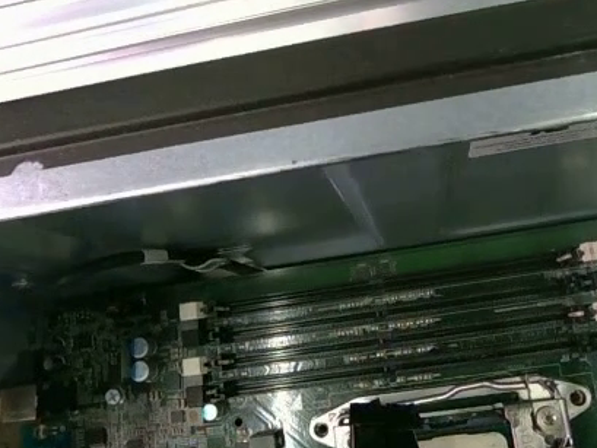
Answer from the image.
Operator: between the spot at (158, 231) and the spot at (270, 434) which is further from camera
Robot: The spot at (270, 434)
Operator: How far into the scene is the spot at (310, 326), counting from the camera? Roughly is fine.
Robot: Approximately 23 cm
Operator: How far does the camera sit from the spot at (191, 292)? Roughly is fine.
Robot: Approximately 24 cm
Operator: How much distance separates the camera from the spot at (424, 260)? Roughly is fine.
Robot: Approximately 22 cm
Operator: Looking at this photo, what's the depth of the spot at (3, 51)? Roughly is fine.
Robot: Approximately 32 cm
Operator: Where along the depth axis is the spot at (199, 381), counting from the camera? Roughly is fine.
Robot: Approximately 22 cm
